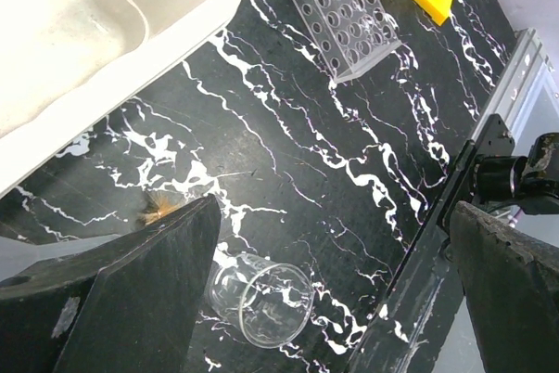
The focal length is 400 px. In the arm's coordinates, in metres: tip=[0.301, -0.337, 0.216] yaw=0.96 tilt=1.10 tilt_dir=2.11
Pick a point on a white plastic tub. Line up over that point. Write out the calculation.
White plastic tub: at (86, 5)
Going straight down, the gripper lands at: (170, 195)
Error right in the picture: about -0.061 m
Error up in the picture: about 0.128 m
Picture right, in the arm's axes = (cos(yaw), sin(yaw)) = (cos(0.96), sin(0.96)) = (0.574, 0.819)
Picture up, in the arm's axes = (-sin(yaw), cos(yaw)) = (-0.819, 0.574)
Move = error right * picture right + error up * picture up = -0.061 * (0.574, 0.819) + 0.128 * (-0.819, 0.574) = (-0.140, 0.024) m
Goal = tip + move = (0.301, -0.337) + (-0.140, 0.024) = (0.161, -0.313) m
Distance to move = sqrt((-0.140)^2 + 0.024^2) = 0.142 m
Lined up before moving (within 0.02 m)? 0.142 >= 0.02, so no
